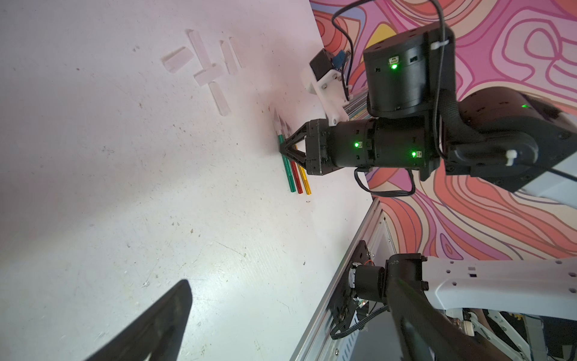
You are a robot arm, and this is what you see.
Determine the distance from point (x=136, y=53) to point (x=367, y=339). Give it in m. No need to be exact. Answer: 0.61 m.
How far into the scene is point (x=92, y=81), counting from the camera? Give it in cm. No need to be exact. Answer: 17 cm.
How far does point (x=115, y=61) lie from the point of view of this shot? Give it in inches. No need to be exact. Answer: 7 in.
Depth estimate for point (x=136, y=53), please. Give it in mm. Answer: 204 mm.
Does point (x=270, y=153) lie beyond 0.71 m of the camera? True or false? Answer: False.
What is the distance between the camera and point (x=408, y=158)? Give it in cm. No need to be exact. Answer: 22 cm.
